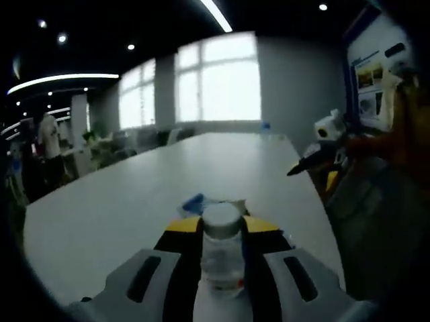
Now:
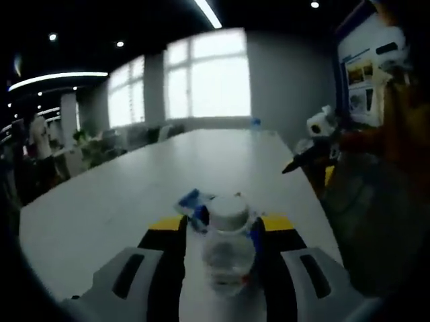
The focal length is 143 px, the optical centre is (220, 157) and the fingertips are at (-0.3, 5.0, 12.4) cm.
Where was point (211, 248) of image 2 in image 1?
[205, 255]
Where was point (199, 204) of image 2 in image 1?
[202, 209]
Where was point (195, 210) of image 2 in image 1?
[199, 214]
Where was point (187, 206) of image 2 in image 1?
[190, 211]
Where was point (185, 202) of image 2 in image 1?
[188, 207]
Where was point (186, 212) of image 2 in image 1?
[191, 216]
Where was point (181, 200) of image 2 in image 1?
[185, 205]
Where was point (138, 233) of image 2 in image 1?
[146, 235]
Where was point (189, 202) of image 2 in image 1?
[192, 206]
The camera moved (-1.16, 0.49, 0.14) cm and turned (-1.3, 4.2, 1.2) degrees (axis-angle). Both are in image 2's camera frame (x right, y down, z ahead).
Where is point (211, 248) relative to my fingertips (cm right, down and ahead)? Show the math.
Match in image 1: (205, 255)
Lens distortion: too large to triangulate
Depth by eye: about 11.0 cm
Right of the camera: about -0.8 cm
Down from the camera: about 8.3 cm
From the fingertips = (right, down, depth) - fingertips = (-0.8, 8.3, 11.0) - (-0.3, 5.0, 12.4) = (-0.5, 3.3, -1.4) cm
Between the fingers? no
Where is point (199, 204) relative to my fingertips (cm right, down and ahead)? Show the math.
Match in image 1: (202, 209)
Lens distortion: small
Corrected for the turn = (202, 209) rotated by (1.3, -4.2, -1.2) degrees = (192, 206)
Disparity in x = 192 - 199 = -7 px, too small to triangulate
Depth by eye: about 36.2 cm
Right of the camera: about -5.6 cm
Down from the camera: about 12.6 cm
From the fingertips = (right, down, depth) - fingertips = (-5.6, 12.6, 36.2) - (-0.3, 5.0, 12.4) = (-5.3, 7.6, 23.8) cm
Between the fingers? no
